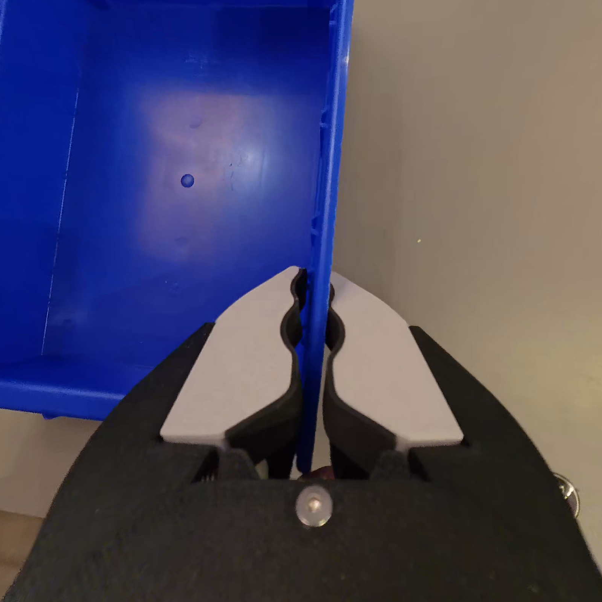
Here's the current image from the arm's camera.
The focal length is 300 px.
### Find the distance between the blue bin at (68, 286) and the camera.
approximately 22.2 cm

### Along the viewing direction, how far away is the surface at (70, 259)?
approximately 22.3 cm

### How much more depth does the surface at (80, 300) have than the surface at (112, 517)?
approximately 16.8 cm

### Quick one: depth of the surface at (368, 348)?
approximately 8.4 cm

